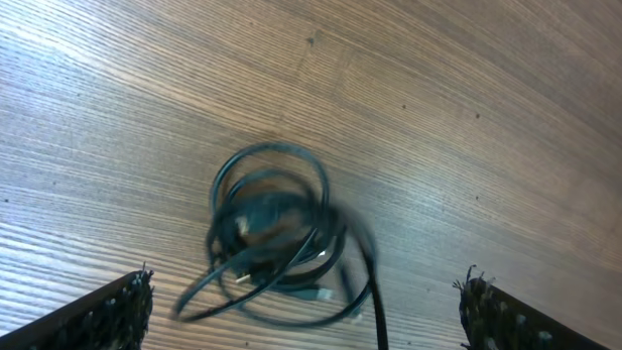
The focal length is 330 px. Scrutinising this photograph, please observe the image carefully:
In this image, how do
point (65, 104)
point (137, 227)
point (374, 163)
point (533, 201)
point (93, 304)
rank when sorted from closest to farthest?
1. point (93, 304)
2. point (65, 104)
3. point (137, 227)
4. point (374, 163)
5. point (533, 201)

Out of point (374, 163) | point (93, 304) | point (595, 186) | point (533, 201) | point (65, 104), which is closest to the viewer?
point (93, 304)

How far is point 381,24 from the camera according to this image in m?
0.288

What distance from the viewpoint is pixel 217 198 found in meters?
0.273

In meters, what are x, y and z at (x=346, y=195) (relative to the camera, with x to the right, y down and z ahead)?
(0.033, 0.019, 0.308)

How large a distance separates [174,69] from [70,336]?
221 millimetres

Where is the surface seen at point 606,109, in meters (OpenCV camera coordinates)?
(0.358, -0.079, 0.392)

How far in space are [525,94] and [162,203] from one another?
0.379 m

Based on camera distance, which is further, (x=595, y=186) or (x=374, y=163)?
(x=595, y=186)

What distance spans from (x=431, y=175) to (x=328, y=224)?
0.120 m

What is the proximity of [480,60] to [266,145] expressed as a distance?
0.760 feet

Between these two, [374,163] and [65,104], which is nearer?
[65,104]

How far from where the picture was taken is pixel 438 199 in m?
0.342

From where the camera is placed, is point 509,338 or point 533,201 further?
point 533,201

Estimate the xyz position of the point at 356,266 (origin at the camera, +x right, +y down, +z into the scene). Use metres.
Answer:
(0.045, 0.092, 0.327)

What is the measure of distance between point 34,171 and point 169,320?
0.156 meters

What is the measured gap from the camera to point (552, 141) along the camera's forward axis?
0.376 metres

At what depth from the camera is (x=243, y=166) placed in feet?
0.902

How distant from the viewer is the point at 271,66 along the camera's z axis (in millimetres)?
267

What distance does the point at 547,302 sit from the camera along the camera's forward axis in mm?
428

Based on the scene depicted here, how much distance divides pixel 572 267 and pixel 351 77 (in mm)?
402

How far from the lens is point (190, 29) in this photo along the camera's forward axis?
24.4cm

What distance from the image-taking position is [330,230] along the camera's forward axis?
31.1cm
